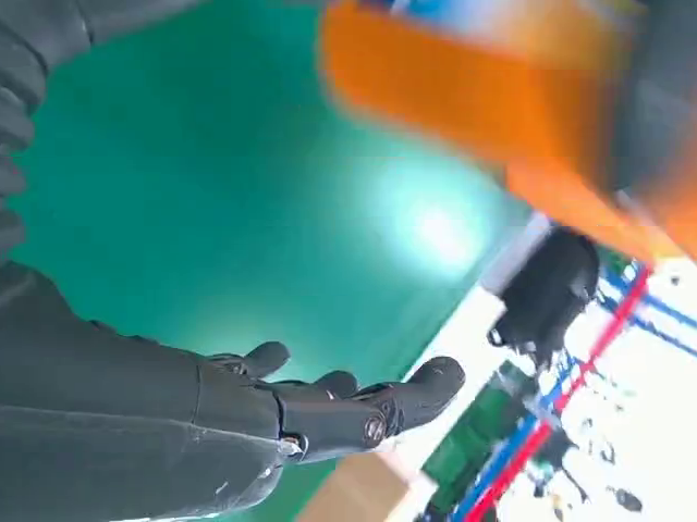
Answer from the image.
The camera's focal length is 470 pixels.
Estimate depth: pixel 486,497.
202.1 centimetres
Could you estimate how far pixel 496,459 is from the camera?
212.8 centimetres
Pixel 194,71 — depth?
24.1 centimetres
Please tell me the depth of pixel 515,375 as seen from the camera.
214.0 centimetres
So how far away from us is pixel 205,83 in this picture?
24.9 centimetres
Depth-wise, pixel 374,375 or pixel 37,221: which comes first?
pixel 37,221
